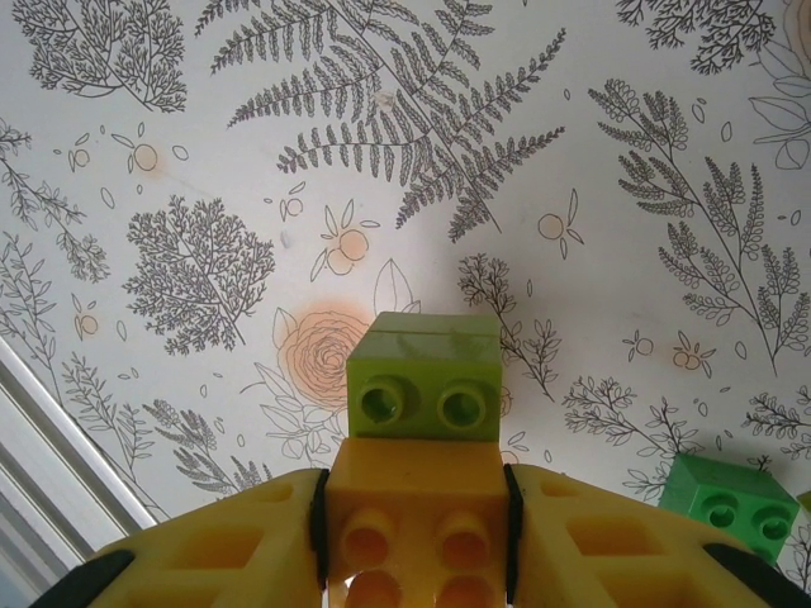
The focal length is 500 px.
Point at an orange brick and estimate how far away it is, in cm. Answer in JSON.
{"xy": [409, 544], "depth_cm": 8.2}
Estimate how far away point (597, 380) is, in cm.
17.2
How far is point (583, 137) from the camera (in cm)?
15.5
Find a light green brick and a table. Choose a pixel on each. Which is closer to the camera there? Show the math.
Light green brick: at (426, 378), depth ≈ 9.6 cm
Table: at (190, 114), depth ≈ 17.0 cm
Compare the depths: 9.6 < 17.0
Answer: light green brick
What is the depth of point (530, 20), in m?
0.15
